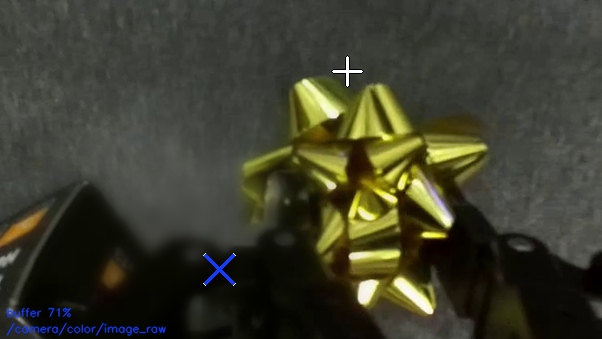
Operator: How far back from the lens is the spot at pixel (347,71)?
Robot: 158 mm.
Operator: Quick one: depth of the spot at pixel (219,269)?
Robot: 120 mm.
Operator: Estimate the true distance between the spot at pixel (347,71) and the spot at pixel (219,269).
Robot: 66 mm.
